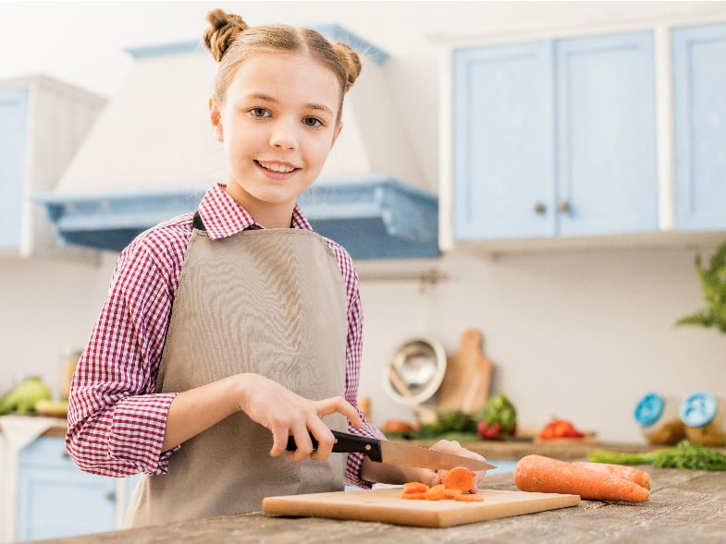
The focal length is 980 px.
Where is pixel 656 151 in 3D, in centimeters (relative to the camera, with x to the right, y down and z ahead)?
(95, -39, 316)

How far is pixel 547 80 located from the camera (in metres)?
3.30

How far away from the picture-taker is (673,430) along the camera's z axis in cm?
317

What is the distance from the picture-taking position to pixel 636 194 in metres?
3.16

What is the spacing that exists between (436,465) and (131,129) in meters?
2.95

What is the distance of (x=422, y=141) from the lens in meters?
3.91

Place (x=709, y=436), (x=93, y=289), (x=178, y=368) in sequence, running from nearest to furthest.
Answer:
1. (x=178, y=368)
2. (x=709, y=436)
3. (x=93, y=289)

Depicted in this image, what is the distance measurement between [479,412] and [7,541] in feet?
5.98

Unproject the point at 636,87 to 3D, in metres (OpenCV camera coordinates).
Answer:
(0.90, -0.61, 3.20)

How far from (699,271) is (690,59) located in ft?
2.28

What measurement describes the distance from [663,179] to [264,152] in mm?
2140

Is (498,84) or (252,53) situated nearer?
(252,53)

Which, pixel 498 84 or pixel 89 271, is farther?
pixel 89 271

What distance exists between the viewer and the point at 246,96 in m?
1.28

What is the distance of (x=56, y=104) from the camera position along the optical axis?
13.8 ft

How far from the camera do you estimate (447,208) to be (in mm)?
3408

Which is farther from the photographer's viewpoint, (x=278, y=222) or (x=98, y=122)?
(x=98, y=122)

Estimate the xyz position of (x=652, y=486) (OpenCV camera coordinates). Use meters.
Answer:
(0.45, 0.33, 1.52)

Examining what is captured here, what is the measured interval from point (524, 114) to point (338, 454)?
225 cm

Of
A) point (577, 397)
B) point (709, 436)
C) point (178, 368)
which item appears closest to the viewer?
point (178, 368)

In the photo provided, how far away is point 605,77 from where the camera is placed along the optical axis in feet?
10.7

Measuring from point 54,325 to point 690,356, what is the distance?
2.74 meters

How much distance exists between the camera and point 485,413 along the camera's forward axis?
3.29 meters
